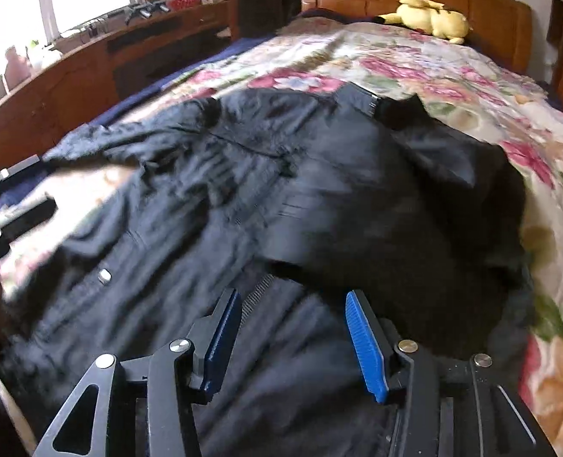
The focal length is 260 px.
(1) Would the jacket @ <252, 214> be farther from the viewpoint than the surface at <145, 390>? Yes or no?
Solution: yes
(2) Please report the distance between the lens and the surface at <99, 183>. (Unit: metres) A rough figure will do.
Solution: approx. 0.38 m
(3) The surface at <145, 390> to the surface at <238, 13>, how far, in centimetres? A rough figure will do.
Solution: approx. 136 cm
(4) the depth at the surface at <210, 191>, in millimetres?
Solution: approx. 317 mm
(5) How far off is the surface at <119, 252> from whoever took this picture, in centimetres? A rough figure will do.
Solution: approx. 27 cm
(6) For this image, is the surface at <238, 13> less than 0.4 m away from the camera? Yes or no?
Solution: no
